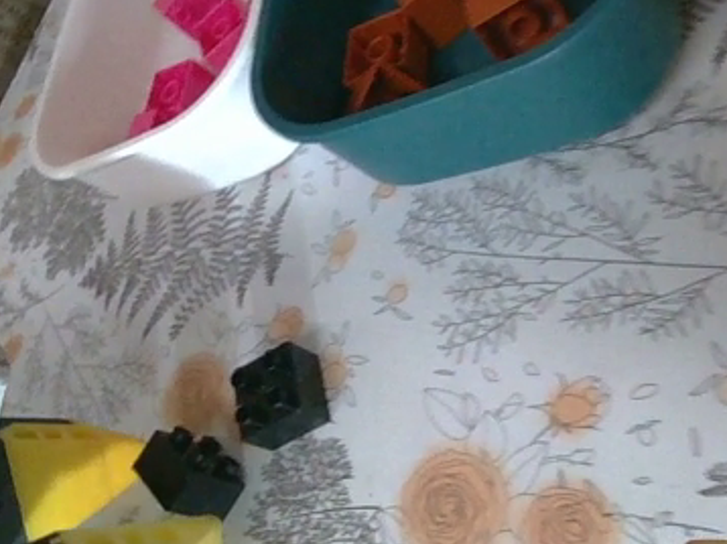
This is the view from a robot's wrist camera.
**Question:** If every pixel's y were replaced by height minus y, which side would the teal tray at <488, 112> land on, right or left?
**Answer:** right

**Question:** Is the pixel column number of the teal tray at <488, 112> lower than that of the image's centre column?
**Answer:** no

